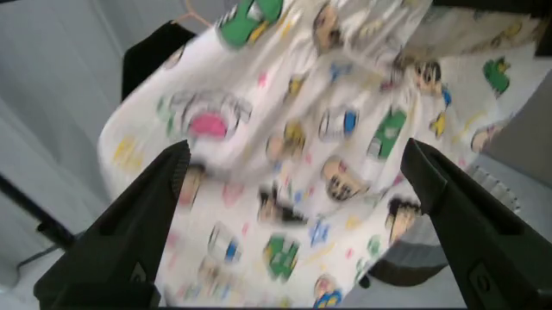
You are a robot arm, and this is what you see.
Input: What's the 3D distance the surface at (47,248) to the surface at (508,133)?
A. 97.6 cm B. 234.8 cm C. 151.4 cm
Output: B.
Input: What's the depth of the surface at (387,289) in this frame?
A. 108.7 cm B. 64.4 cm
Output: A.
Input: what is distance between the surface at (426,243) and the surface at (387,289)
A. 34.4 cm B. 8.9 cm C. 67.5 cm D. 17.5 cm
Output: A.
